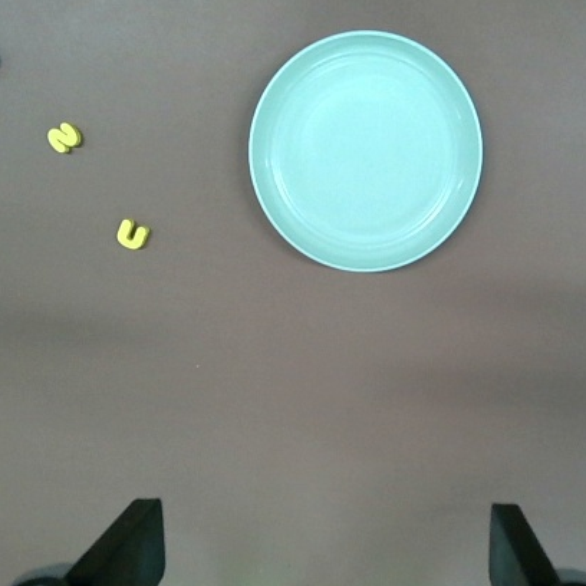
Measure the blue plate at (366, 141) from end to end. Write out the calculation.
Actual size ≈ 19.7 cm
Opposite edges: (365, 32), (365, 270)
Size in pixels = 270 - 32 = 238 px
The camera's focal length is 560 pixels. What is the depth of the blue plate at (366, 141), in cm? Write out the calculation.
Depth = focal length × actual size / size in pixels = 560 × 19.7 / 238 = 46.4 cm
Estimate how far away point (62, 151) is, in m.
0.482
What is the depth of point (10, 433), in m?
0.570
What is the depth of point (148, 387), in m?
0.559
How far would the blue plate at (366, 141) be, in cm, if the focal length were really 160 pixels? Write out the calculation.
Depth = focal length × actual size / size in pixels = 160 × 19.7 / 238 = 13.2 cm
